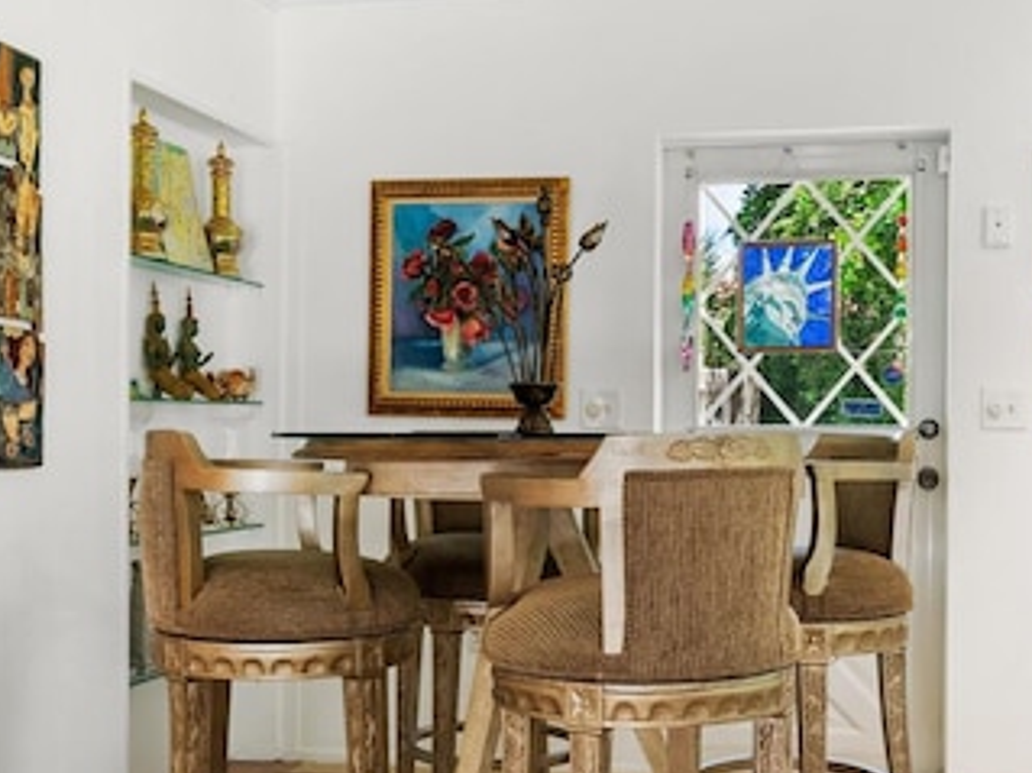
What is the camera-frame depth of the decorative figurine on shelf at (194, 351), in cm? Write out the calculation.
Edges: (189, 291), (206, 398)
Physical size parallel to the image plane ≈ 31.7 cm
Size in the image = √((206 - 189)² + (398 - 291)²) = 108 px
Focal length ≈ 1430 px
Depth = focal length · physical size / size in the image = 1430 · 31.7 / 108 = 419.7 cm
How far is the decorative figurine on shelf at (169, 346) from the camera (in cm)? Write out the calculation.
Edges: (157, 285), (151, 395)
Physical size parallel to the image plane ≈ 31.3 cm
Size in the image = √((157 - 151)² + (395 - 285)²) = 110 px
Depth = focal length · physical size / size in the image = 1430 · 31.3 / 110 = 406.9 cm
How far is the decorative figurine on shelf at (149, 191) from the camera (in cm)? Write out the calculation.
Edges: (148, 112), (149, 256)
Physical size parallel to the image plane ≈ 39.2 cm
Size in the image = √((149 - 148)² + (256 - 112)²) = 144 px
Depth = focal length · physical size / size in the image = 1430 · 39.2 / 144 = 389.3 cm
